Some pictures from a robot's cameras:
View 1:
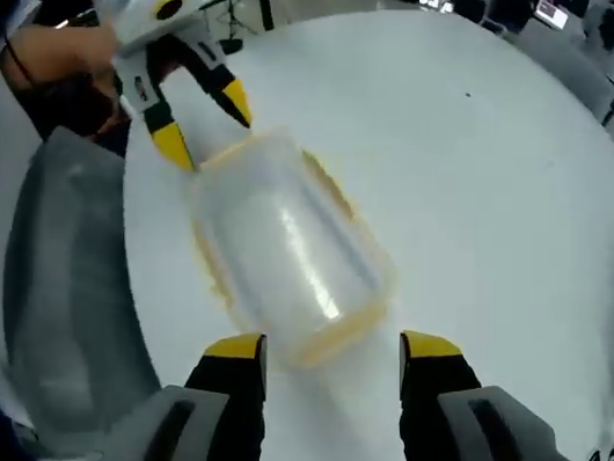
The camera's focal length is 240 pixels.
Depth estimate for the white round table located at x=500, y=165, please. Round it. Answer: 0.25 m.
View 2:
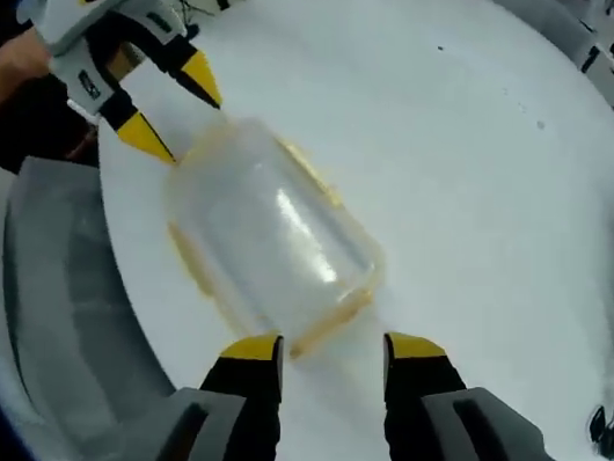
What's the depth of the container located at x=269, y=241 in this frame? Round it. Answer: 0.23 m.
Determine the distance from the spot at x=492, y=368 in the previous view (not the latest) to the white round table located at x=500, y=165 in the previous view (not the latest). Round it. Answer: 0.26 m.
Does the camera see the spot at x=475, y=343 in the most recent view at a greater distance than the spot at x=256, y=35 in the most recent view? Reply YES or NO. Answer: NO.
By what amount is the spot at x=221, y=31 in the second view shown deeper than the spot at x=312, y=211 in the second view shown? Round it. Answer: 0.13 m.
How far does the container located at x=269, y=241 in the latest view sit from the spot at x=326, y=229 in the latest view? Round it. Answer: 0.06 m.
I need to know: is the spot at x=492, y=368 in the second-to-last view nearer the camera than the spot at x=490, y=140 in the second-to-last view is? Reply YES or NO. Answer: YES.
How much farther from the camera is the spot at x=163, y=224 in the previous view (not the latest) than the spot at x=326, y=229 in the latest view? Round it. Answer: 0.04 m.
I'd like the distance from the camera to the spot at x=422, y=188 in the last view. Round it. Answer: 0.23 m.
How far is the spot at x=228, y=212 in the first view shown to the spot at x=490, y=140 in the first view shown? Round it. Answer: 0.37 m.
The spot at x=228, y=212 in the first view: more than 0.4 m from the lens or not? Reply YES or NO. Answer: NO.
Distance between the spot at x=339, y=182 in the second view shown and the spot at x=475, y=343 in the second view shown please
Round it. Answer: 0.22 m.
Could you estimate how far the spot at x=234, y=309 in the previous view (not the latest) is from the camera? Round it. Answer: 0.22 m.
